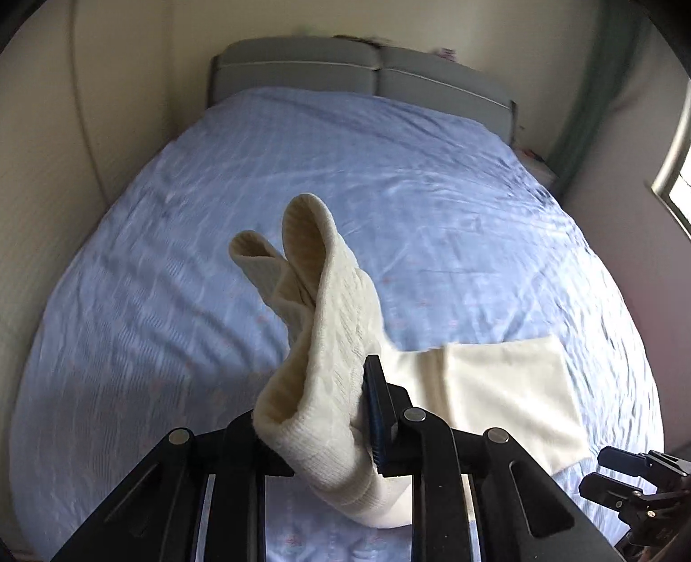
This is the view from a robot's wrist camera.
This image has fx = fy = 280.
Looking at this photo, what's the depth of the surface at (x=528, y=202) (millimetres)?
approx. 854 mm

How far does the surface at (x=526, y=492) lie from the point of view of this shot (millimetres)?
approx. 40 mm

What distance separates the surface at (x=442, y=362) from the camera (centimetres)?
approx. 37 cm

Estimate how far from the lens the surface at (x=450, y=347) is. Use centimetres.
approx. 40 cm

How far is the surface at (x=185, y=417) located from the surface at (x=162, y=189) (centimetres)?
approx. 59 cm

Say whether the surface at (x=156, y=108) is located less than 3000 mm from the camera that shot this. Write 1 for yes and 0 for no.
1

